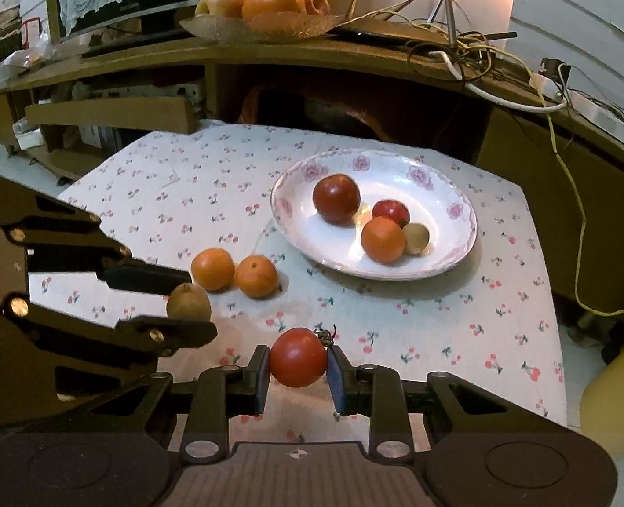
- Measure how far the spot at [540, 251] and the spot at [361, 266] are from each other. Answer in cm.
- They're about 20.2cm apart.
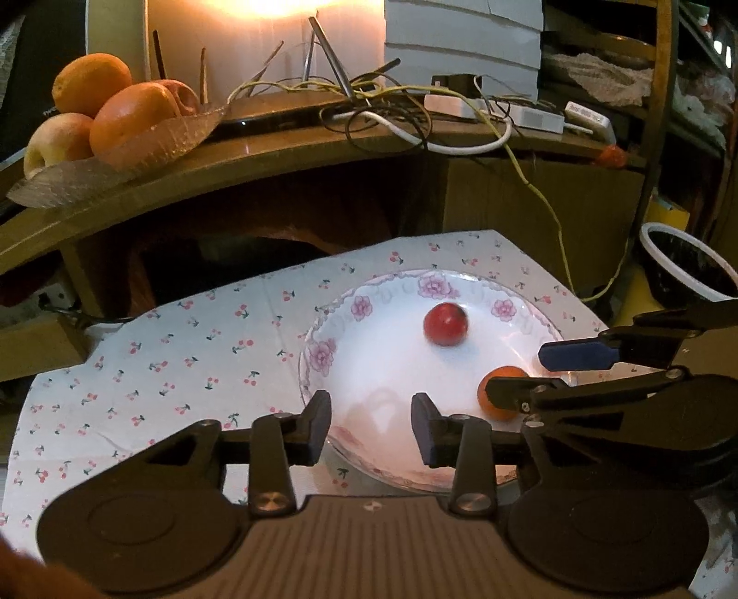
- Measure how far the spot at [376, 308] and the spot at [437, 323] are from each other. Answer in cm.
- They're about 5.1cm apart.
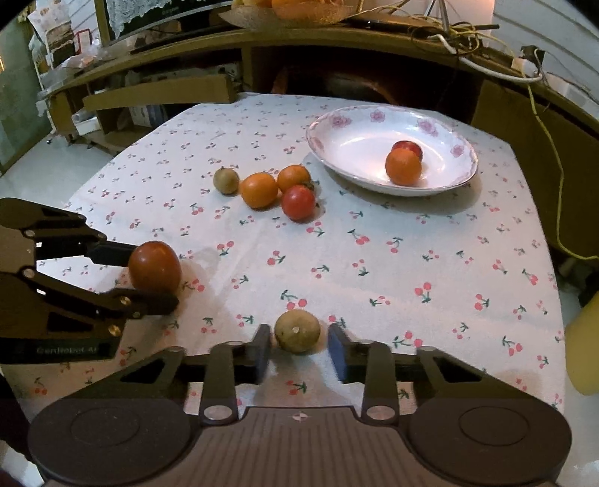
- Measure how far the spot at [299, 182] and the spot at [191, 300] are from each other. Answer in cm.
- They're about 13.2cm apart.
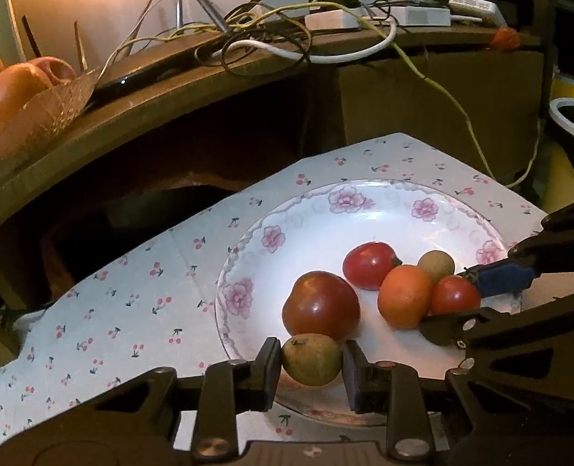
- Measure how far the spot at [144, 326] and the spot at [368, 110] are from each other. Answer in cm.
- They're about 30.8cm apart.
